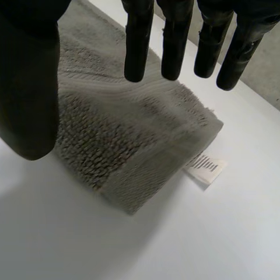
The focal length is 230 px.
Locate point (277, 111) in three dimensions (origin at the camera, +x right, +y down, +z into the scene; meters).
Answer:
(0.343, -0.072, 0.575)

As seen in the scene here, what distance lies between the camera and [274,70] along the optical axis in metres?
0.57

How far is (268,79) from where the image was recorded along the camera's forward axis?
0.58 meters

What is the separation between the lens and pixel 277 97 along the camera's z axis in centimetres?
58.1

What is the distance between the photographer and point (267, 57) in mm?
567

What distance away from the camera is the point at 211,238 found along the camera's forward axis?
0.681ft

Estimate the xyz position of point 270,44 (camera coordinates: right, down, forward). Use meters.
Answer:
(0.316, -0.233, 0.556)

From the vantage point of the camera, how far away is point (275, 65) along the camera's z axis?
564 millimetres

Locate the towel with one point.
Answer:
[127, 140]

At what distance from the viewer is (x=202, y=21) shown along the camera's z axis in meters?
0.62

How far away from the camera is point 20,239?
0.475ft
